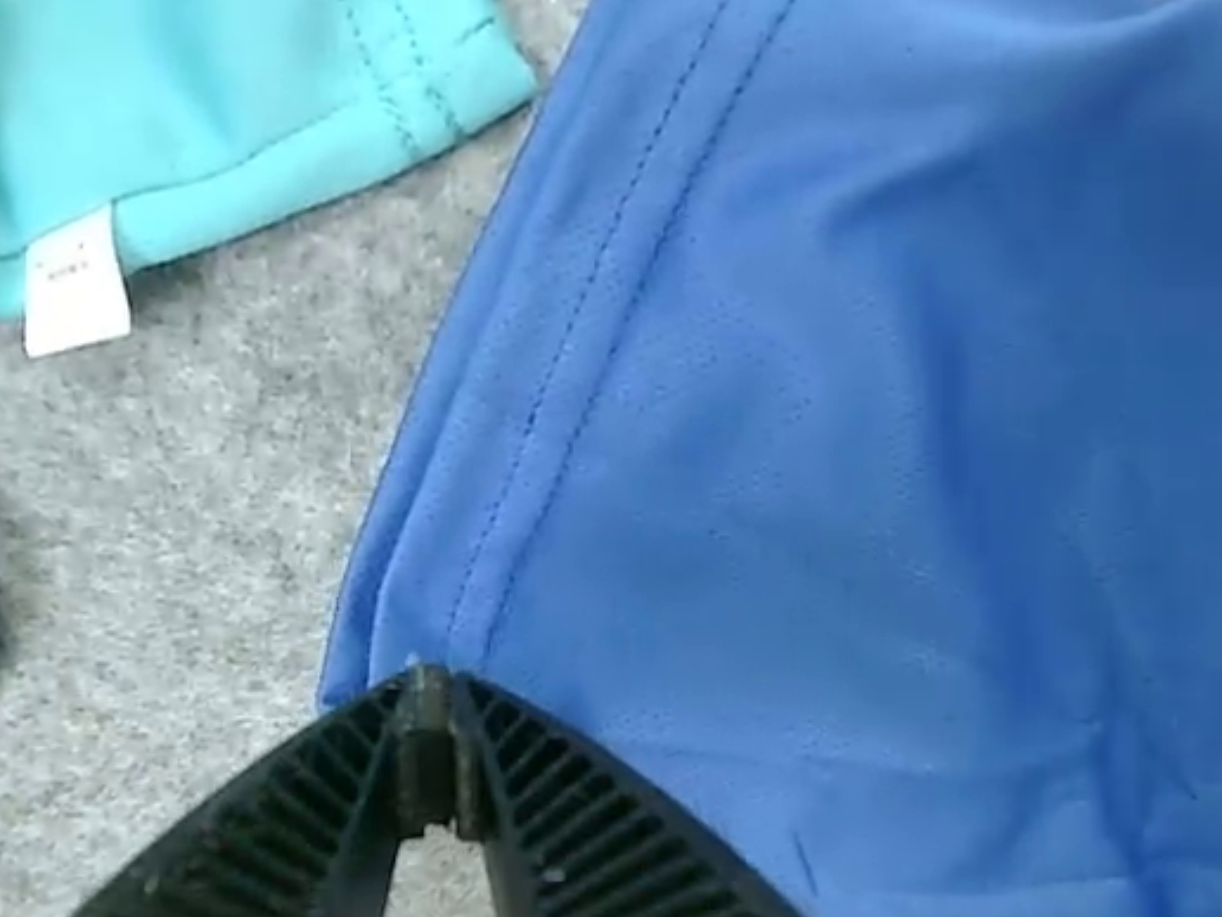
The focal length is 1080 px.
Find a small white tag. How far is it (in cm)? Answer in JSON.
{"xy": [76, 285], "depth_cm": 14.3}
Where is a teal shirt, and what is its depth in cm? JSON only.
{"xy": [119, 74], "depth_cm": 14.8}
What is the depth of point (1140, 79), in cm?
12.8
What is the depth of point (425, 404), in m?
0.148
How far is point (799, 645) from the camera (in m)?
0.157
